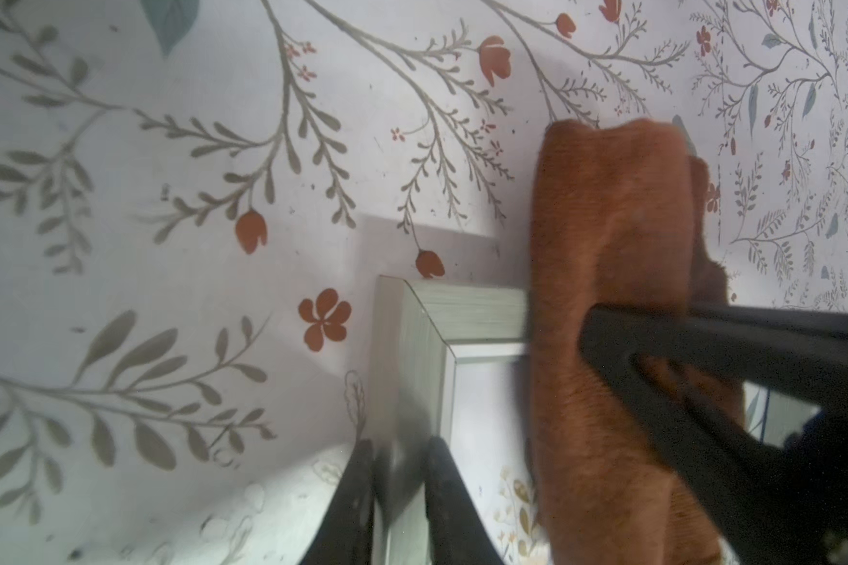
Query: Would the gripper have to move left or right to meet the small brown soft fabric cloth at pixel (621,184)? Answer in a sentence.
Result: Aligning the TCP with the small brown soft fabric cloth requires a shift to the right.
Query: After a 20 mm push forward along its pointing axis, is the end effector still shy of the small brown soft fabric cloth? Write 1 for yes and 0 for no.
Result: 1
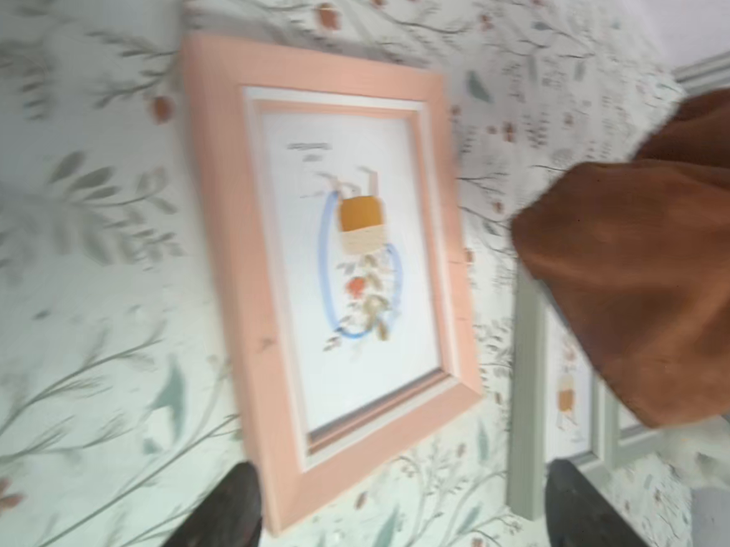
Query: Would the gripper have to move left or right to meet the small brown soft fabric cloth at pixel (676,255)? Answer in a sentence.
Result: Aligning the TCP with the small brown soft fabric cloth requires a shift to the right.
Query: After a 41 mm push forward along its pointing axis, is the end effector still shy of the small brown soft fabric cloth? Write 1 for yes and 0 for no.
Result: 1
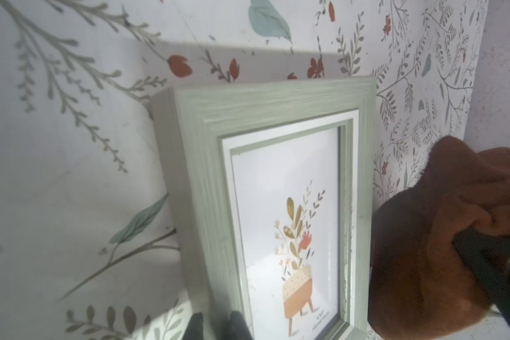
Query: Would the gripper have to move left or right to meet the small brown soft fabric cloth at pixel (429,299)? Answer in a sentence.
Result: Aligning the TCP with the small brown soft fabric cloth requires a shift to the right.
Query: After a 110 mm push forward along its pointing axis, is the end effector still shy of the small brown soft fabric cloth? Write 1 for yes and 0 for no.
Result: 0
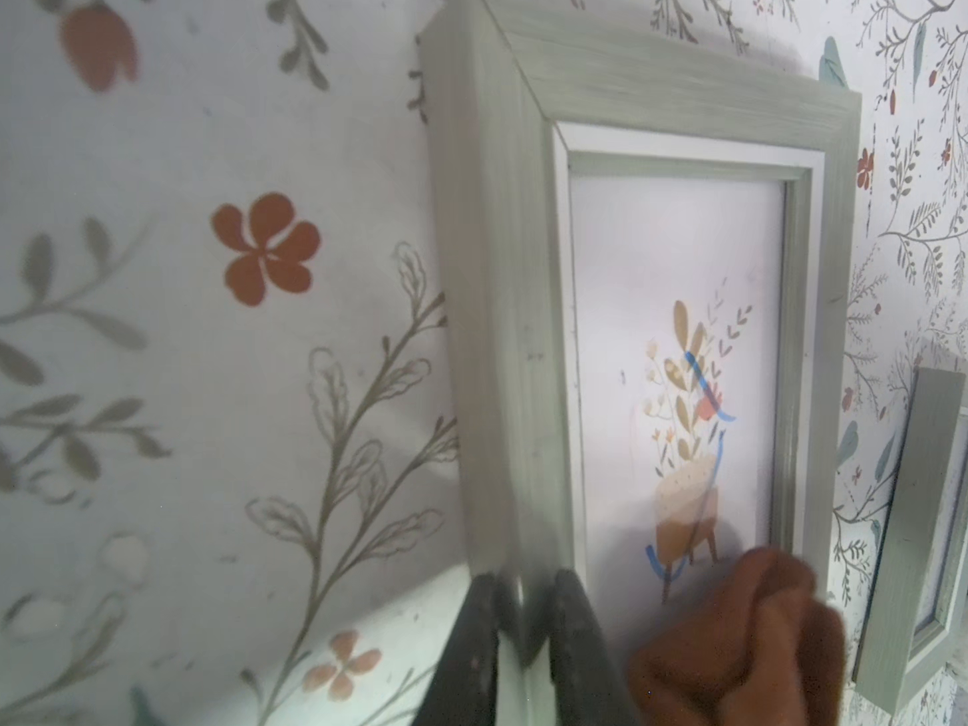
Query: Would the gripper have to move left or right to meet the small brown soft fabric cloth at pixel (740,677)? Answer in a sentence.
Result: Aligning the TCP with the small brown soft fabric cloth at pixel (740,677) requires a shift to the right.
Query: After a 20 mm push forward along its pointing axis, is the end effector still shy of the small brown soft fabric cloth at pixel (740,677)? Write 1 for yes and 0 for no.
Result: 0
